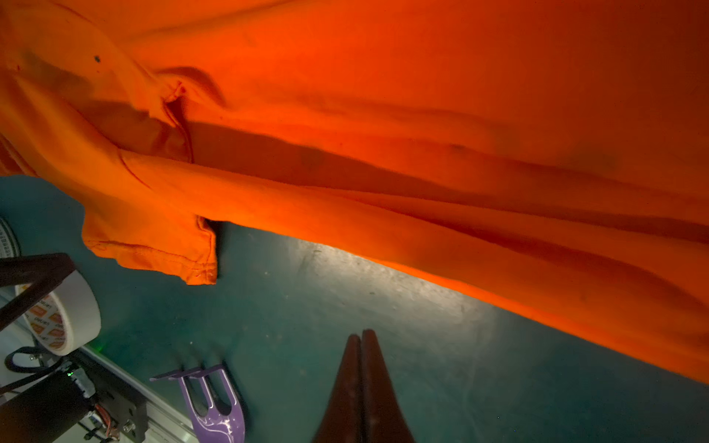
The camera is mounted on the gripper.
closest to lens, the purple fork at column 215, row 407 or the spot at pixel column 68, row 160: The spot at pixel column 68, row 160
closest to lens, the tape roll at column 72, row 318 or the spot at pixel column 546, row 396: The spot at pixel column 546, row 396
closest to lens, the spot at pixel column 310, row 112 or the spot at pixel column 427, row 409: The spot at pixel column 310, row 112
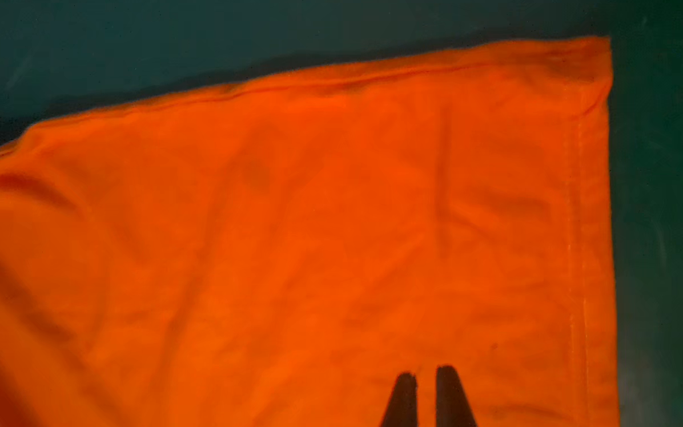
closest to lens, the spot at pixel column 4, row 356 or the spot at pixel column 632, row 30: The spot at pixel column 632, row 30
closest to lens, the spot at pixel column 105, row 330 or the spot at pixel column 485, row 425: The spot at pixel column 485, row 425
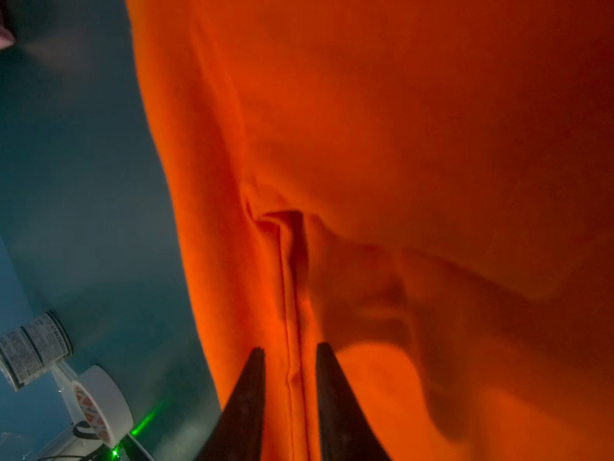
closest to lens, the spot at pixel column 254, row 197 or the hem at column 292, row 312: The spot at pixel column 254, row 197
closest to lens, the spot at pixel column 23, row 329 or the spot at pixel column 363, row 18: The spot at pixel column 363, row 18
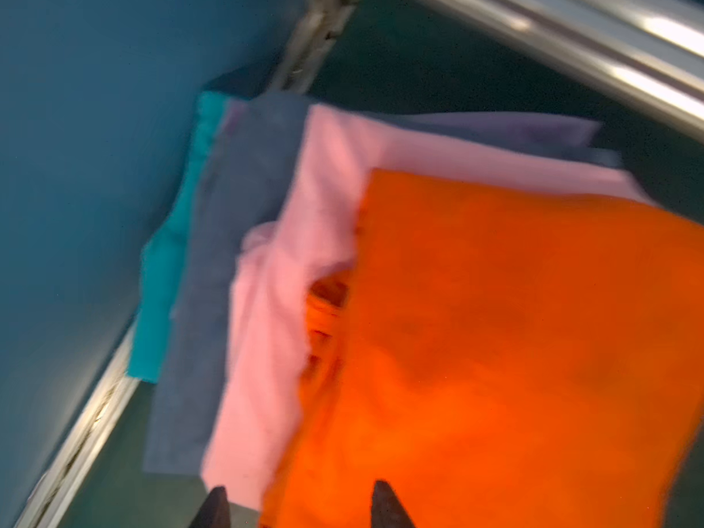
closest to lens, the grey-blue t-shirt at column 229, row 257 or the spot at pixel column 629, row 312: The spot at pixel column 629, row 312
